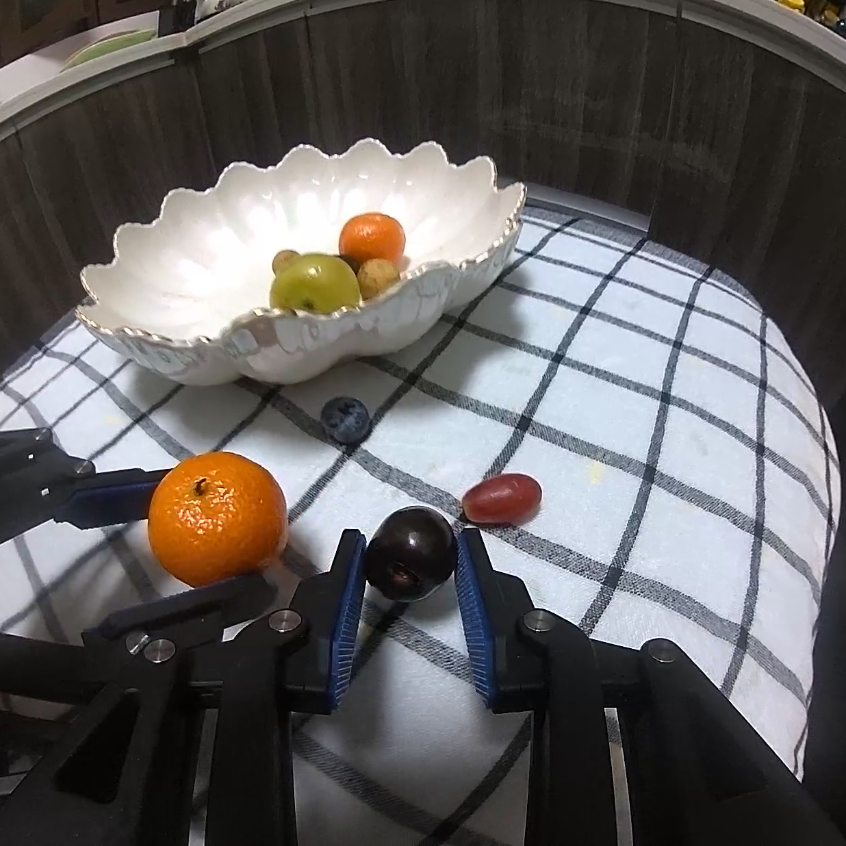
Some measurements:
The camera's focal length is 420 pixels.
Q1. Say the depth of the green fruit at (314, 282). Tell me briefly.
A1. About 19.4 centimetres.

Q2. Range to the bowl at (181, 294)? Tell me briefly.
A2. Roughly 26.3 centimetres.

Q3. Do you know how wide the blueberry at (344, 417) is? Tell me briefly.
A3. Something like 2.2 centimetres.

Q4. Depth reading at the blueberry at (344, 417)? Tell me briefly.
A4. 18.0 centimetres from the camera.

